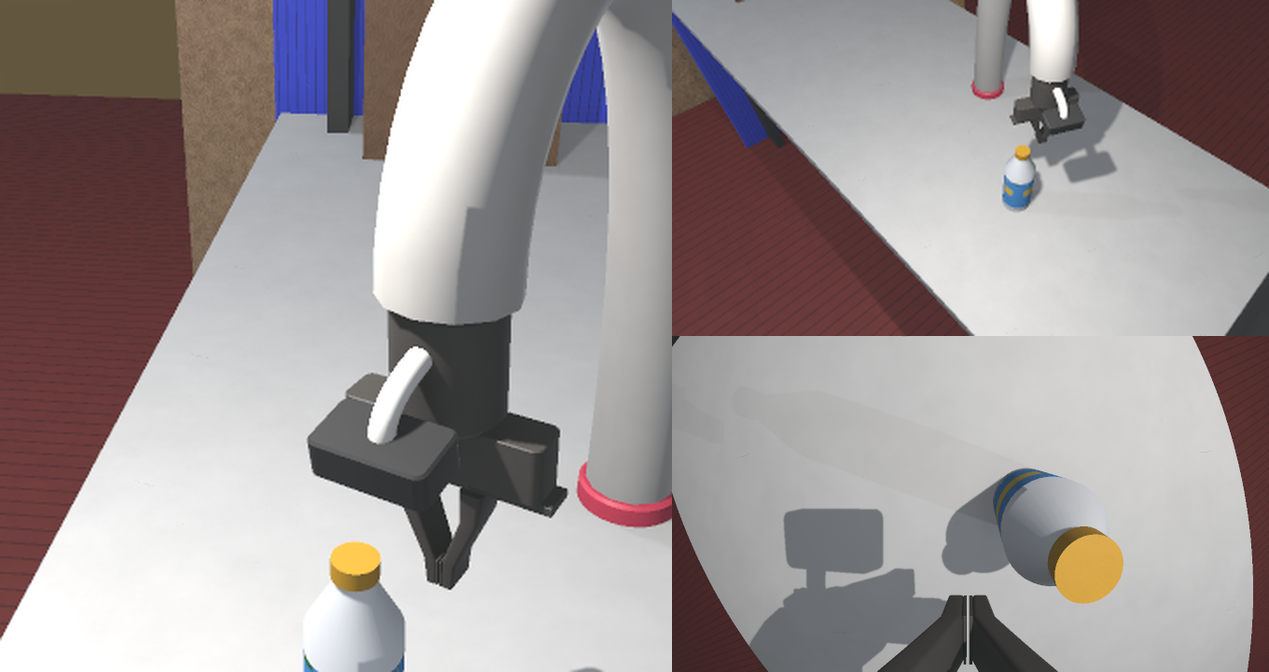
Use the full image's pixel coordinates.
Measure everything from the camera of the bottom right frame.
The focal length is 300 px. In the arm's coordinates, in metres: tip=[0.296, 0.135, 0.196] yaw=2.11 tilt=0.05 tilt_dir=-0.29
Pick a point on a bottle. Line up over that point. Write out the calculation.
Bottle: pixel (1045, 519)
Where the gripper would land: (974, 526)
Error right in the picture: about 0.035 m
Error up in the picture: about 0.039 m
Picture right, in the arm's axes = (cos(yaw), sin(yaw)) = (cos(2.11), sin(2.11)) = (-0.513, 0.858)
Picture up, in the arm's axes = (-sin(yaw), cos(yaw)) = (-0.858, -0.513)
Move = error right * picture right + error up * picture up = 0.035 * (-0.513, 0.858) + 0.039 * (-0.858, -0.513) = (-0.051, 0.010) m
Target = tip + move = (0.296, 0.135) + (-0.051, 0.010) = (0.245, 0.145) m
Distance to move = sqrt((-0.051)^2 + 0.010^2) = 0.052 m
Lined up already (within 0.02 m)? 0.052 >= 0.02, so no
